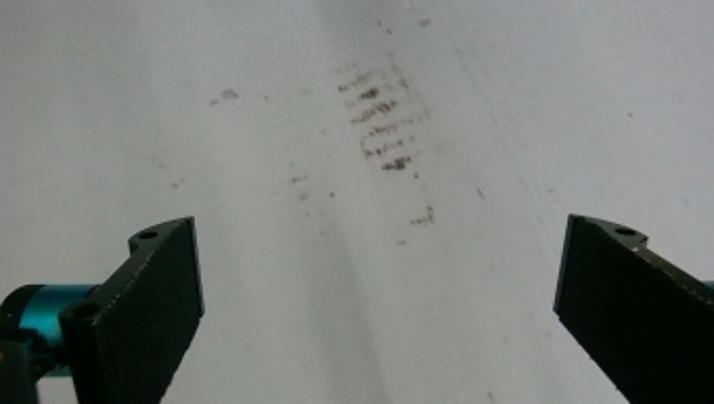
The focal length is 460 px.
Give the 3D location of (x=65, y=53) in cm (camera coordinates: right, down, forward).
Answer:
(-17.1, -8.7, 25.7)

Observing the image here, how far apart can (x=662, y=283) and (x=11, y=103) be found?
0.306m

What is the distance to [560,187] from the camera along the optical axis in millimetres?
256

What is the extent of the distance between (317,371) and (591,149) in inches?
7.63

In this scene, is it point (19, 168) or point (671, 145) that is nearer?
point (19, 168)

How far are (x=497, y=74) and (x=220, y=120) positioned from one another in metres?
0.163

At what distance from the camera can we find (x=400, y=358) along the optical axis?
0.221 meters

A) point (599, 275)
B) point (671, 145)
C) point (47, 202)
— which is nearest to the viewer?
point (599, 275)

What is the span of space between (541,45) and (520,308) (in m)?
0.160

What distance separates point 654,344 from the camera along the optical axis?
0.258 feet

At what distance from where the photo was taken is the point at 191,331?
0.310ft

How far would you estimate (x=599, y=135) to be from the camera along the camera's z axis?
0.268m

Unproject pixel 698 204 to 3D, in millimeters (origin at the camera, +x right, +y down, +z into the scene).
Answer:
(186, 1, 260)

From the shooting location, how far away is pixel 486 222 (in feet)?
0.807

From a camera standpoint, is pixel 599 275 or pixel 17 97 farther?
pixel 17 97

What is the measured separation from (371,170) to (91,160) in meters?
0.153

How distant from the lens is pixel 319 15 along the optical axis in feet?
0.913

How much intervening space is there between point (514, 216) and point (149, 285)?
21.0 cm

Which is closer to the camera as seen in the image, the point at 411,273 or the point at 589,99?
the point at 411,273

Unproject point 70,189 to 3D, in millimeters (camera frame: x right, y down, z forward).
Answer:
(-154, -7, 233)

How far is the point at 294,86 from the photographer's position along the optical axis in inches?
10.32

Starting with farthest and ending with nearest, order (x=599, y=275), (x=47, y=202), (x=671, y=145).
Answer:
(x=671, y=145)
(x=47, y=202)
(x=599, y=275)

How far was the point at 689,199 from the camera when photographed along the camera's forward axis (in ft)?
0.853
